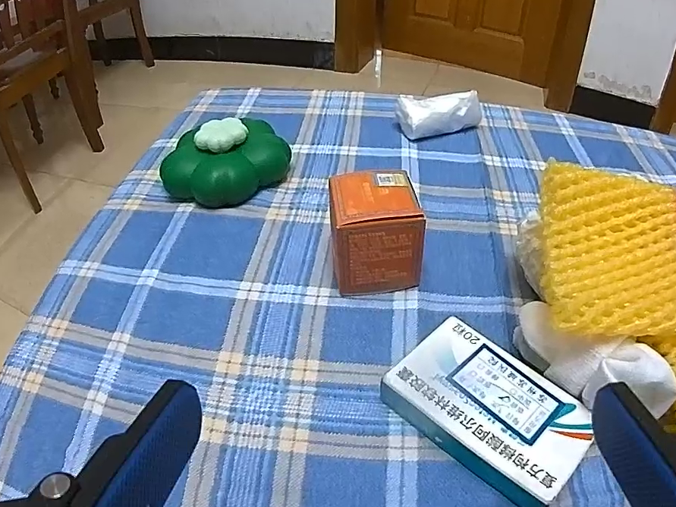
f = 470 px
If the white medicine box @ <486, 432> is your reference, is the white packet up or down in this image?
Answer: Up.
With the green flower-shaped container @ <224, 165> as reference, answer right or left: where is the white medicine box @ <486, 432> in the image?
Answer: Right.
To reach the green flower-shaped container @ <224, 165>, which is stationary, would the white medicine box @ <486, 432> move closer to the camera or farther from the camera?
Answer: Farther.
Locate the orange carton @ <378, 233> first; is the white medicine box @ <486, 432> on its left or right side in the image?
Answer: Right.
